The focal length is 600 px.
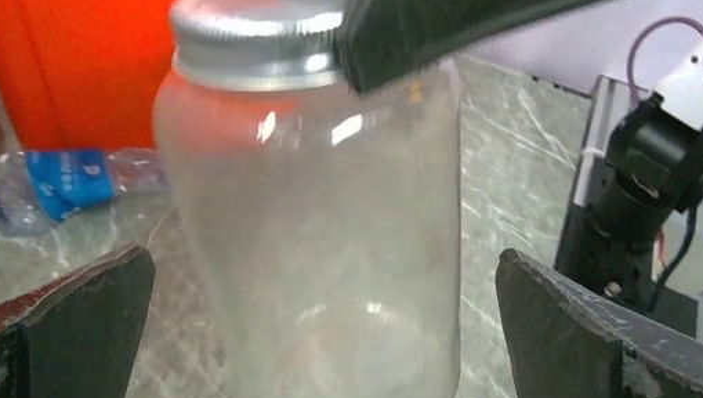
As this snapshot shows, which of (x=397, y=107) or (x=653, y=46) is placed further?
(x=653, y=46)

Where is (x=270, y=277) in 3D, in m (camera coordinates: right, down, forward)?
(-0.017, 0.016, 0.127)

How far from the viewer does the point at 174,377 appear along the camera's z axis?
42.1 centimetres

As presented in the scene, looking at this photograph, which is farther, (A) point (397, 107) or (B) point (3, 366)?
(A) point (397, 107)

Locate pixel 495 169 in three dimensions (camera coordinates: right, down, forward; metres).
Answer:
(0.151, -0.032, 0.630)

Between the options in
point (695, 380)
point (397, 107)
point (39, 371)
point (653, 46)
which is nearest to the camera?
point (695, 380)

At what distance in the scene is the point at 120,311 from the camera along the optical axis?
12.9 cm

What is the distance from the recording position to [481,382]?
45.3 centimetres

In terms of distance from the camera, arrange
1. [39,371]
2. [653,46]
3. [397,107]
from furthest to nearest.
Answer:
[653,46] → [397,107] → [39,371]

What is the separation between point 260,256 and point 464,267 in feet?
1.40

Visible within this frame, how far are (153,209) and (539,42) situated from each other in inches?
21.55

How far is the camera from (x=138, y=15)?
0.46m

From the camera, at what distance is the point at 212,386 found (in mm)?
420

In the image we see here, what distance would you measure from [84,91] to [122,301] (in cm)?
42.1

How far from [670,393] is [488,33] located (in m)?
0.07

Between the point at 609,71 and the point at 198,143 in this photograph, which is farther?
the point at 609,71

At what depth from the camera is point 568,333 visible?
10.2cm

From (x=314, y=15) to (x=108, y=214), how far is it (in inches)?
18.07

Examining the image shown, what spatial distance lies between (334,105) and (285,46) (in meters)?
0.01

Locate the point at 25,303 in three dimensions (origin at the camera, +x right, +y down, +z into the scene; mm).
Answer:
(-57, 18, 103)

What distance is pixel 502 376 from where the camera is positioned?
459 mm

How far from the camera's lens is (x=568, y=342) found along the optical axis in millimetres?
102

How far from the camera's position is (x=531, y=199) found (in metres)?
0.60
